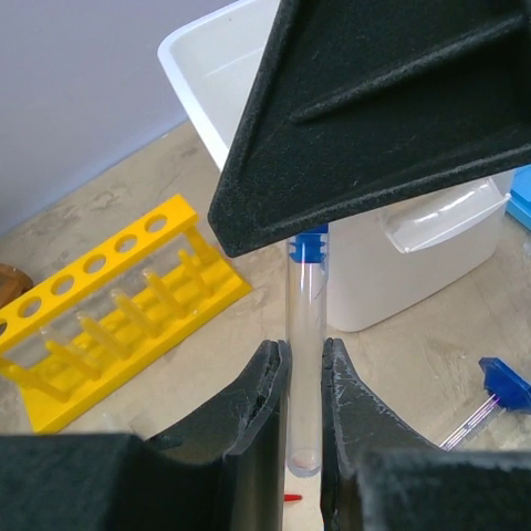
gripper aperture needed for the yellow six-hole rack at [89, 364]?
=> To fit around the yellow six-hole rack at [89, 364], the fingers should spread 4.5 inches.
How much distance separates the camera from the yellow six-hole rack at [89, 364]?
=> The yellow six-hole rack at [89, 364] appears at a camera distance of 17.1 inches.
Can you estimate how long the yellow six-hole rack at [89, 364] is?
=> The physical length of the yellow six-hole rack at [89, 364] comes to roughly 8.3 inches.
